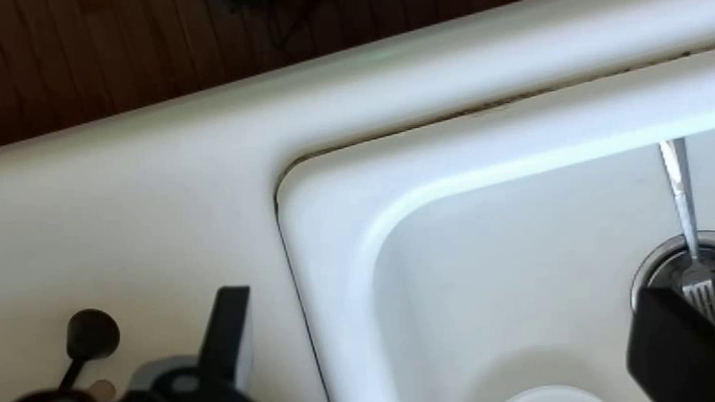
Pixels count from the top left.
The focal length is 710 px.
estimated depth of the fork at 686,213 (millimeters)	643
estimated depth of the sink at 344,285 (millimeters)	435
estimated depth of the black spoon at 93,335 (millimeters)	448
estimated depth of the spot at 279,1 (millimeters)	1301
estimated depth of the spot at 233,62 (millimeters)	1321
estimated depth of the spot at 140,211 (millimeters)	435
